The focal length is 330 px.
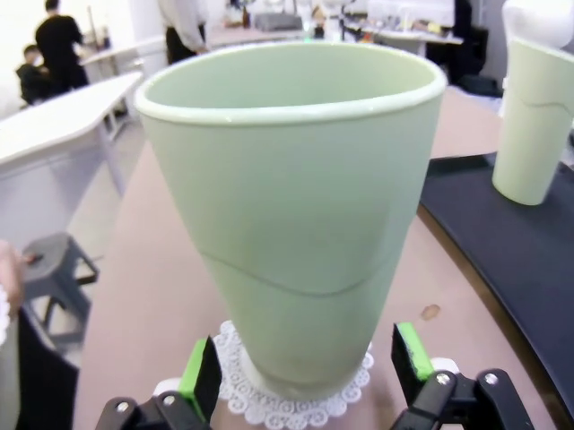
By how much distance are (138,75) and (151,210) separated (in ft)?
2.946

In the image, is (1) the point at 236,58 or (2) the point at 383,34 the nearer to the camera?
(1) the point at 236,58

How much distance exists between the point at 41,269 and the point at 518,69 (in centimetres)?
130.0

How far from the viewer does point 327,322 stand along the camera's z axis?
0.339 feet

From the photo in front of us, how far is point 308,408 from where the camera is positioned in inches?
6.18

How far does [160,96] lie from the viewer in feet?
0.297

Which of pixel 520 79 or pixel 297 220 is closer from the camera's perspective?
pixel 297 220

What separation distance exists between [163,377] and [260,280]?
13.5cm

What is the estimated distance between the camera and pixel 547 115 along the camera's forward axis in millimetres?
208

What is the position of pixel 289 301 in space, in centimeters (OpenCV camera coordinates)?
(0.1, 2.4, 9.3)

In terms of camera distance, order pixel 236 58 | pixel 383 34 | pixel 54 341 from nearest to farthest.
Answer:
pixel 236 58 → pixel 54 341 → pixel 383 34

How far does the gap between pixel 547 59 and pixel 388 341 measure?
255 mm

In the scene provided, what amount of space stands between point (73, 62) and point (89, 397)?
300.4 cm

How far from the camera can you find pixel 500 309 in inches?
7.49

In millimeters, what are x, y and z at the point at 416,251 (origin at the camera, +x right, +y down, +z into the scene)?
(102, 24, 242)

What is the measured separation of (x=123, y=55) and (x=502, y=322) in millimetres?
3536

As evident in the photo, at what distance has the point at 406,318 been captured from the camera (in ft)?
0.646

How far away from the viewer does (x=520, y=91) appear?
221 mm

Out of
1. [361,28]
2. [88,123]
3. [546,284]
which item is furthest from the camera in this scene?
[361,28]

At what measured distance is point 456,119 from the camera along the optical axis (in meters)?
0.453

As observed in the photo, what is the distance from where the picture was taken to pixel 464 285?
0.211m

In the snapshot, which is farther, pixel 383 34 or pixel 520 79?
pixel 383 34

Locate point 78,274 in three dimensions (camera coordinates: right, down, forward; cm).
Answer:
(-96.3, 25.0, 129.1)
